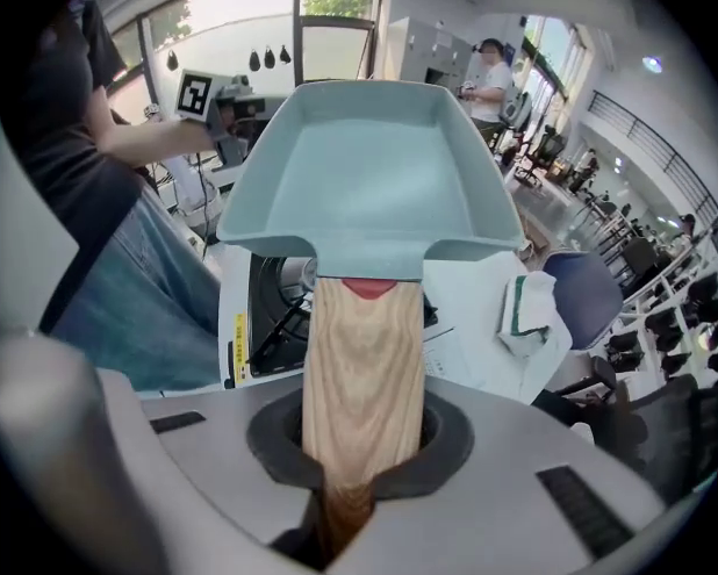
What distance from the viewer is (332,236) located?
0.075m

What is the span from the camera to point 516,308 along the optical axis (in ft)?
0.888

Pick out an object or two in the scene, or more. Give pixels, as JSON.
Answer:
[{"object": "wooden handle", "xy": [364, 349]}]

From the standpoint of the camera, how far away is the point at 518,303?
274 millimetres

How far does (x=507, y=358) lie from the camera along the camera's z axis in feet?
0.809

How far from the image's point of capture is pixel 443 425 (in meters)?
0.076
